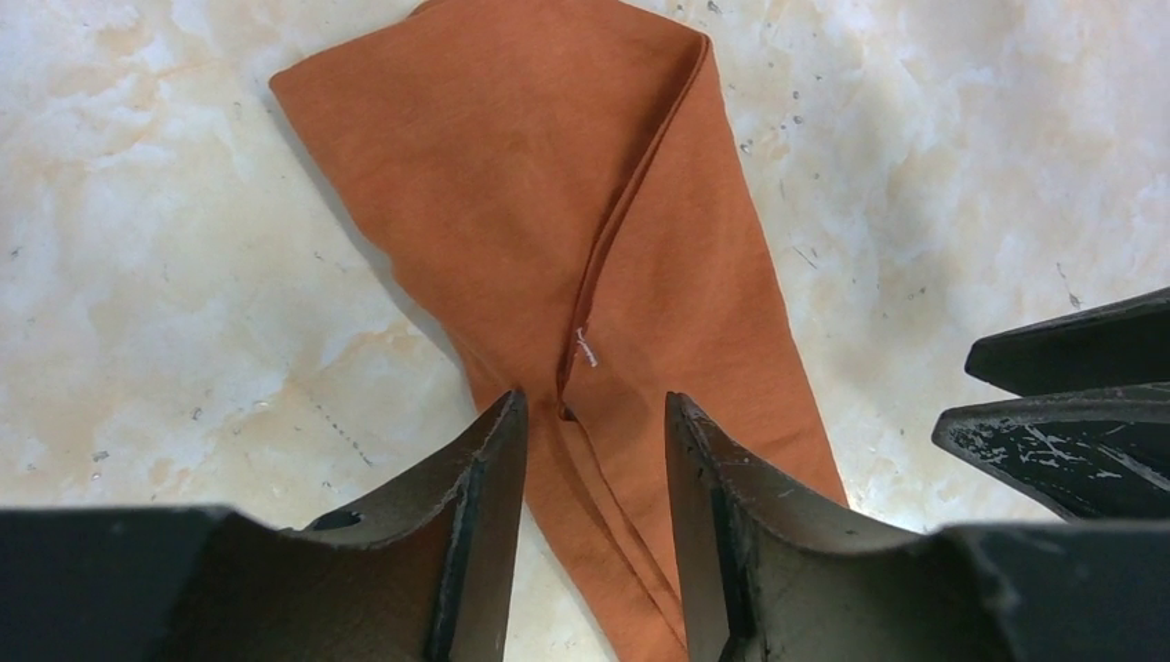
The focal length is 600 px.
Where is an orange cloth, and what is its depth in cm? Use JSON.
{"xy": [513, 130], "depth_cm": 15.8}
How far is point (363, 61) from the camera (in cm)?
14.6
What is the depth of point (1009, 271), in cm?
21.9
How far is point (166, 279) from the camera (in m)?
0.141
